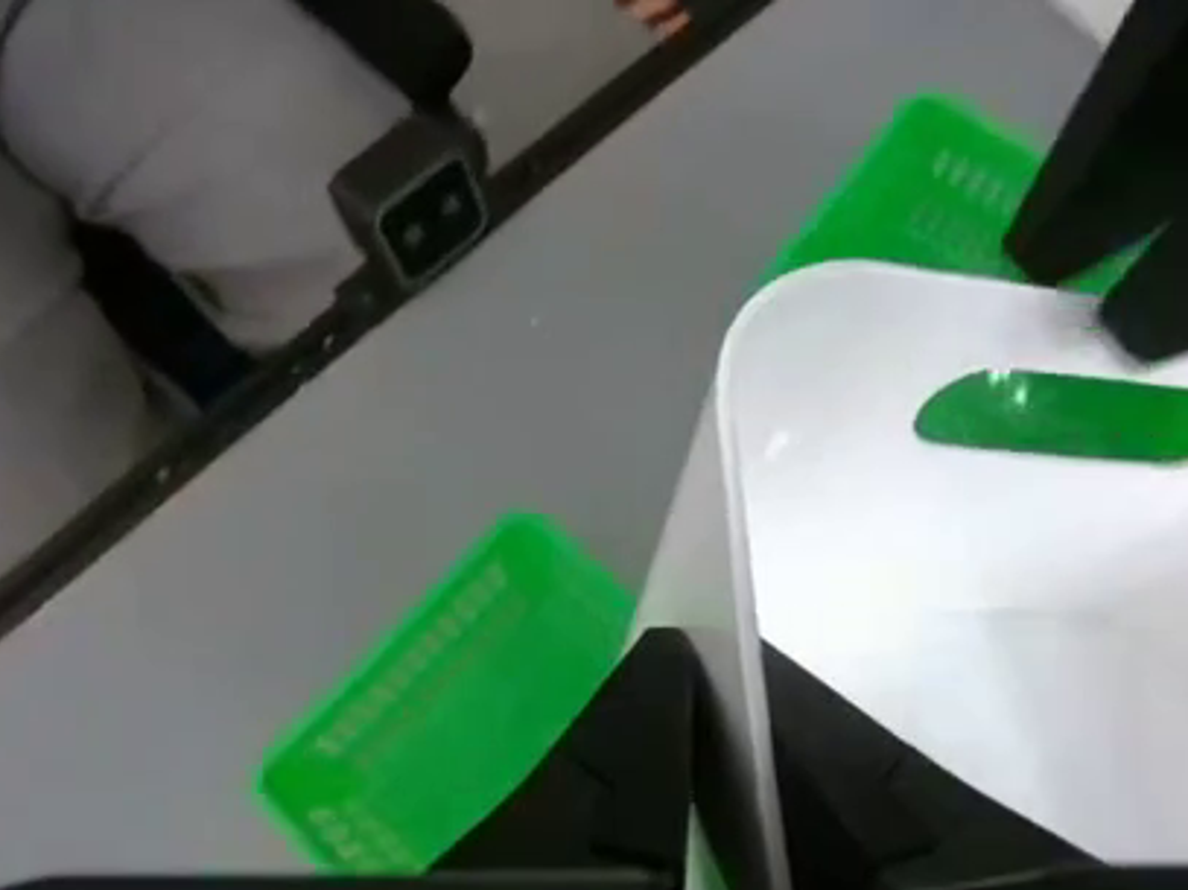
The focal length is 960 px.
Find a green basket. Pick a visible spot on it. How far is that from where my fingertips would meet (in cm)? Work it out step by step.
Where the fingertips would meet: at (725, 686), depth ≈ 10.9 cm
Green basket: at (424, 739), depth ≈ 31.9 cm
Ahead = object depth - fingertip depth = 31.9 - 10.9 = 21.0 cm
Right of the fingertips ≈ -8.0 cm
Down from the fingertips ≈ 5.4 cm
Total distance = √(ahead² + right² + down²) = √(21.0² + (-8.0)² + 5.4²) = 23.1 cm
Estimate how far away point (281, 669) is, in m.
0.335
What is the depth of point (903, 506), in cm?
16.7
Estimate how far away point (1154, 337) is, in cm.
11.9
